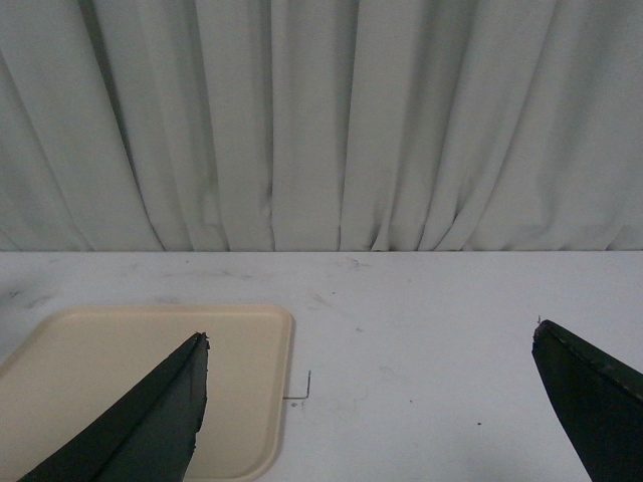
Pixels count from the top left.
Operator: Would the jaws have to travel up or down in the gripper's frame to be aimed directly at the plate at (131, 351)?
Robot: It's down in the gripper's frame.
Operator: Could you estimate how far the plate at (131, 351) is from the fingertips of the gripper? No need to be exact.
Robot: I estimate 43cm.
